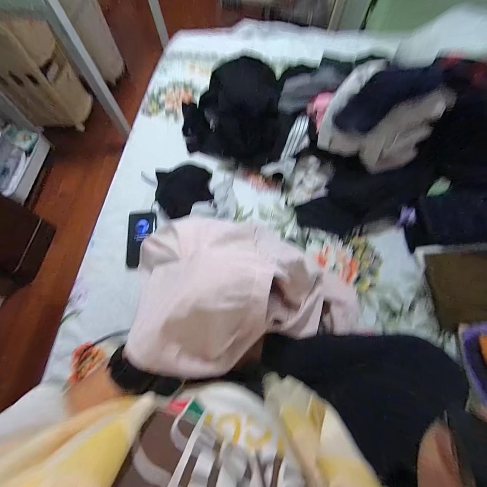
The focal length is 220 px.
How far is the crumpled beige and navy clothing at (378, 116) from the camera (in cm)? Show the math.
Edge pixels: (436, 66), (363, 165)
Physical size ≈ 30.3 cm
Apparent size = √((436 - 363)² + (165 - 66)²) = 123 px
Depth = focal length × physical size / apparent size = 220 × 30.3 / 123 = 54.2 cm
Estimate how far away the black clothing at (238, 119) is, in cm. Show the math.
Edge pixels: (243, 55), (244, 166)
Physical size ≈ 36.1 cm
Apparent size = √((244 - 243)² + (166 - 55)²) = 111 px
Depth = focal length × physical size / apparent size = 220 × 36.1 / 111 = 71.5 cm
